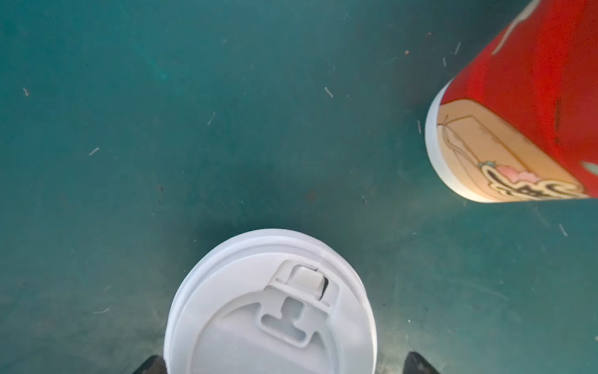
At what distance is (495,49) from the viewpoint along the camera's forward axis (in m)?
0.095

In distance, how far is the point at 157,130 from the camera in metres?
0.122

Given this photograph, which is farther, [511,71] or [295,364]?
[295,364]

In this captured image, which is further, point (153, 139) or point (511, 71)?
point (153, 139)

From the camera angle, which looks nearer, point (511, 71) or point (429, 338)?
point (511, 71)

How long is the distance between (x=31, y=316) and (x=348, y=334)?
0.136 meters

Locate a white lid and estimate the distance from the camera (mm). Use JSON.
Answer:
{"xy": [237, 361], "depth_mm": 105}

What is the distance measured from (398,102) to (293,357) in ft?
0.380

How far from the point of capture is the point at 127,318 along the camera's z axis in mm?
112

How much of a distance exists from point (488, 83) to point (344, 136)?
0.055m

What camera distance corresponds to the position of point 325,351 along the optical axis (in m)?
0.109

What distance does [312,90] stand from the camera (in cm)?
13.1

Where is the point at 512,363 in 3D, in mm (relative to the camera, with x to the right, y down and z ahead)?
(98, 76, 127)

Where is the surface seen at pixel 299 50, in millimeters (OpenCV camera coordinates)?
(0, -60, 132)

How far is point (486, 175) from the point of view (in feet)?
0.344

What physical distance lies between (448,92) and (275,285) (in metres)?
0.104

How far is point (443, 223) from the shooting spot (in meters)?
0.129

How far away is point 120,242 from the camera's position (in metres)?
0.115
